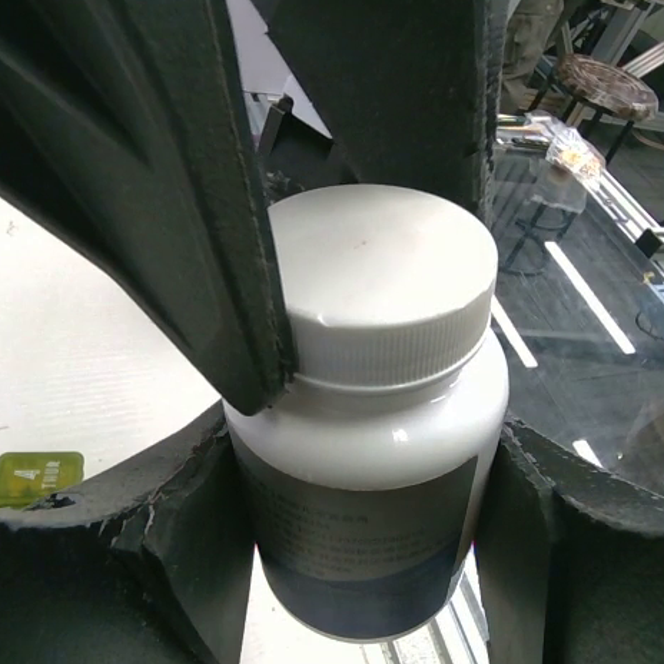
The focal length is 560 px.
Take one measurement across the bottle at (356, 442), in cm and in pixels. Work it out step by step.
Actual size ≈ 8.8 cm
Edges: (315, 629), (414, 190)
Size in the image = √((414 − 315)² + (629 − 190)²) = 450 px
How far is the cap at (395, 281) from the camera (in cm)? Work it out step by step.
Actual size ≈ 3.0 cm
Edges: (285, 301), (496, 263)
Size in the image = √((496 − 285)² + (301 − 263)²) = 214 px
Distance = focal length × actual size / size in the image = 560 × 3.0 / 214 = 7.9 cm
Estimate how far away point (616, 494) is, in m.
0.078
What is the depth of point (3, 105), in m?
0.066
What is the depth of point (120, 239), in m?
0.070
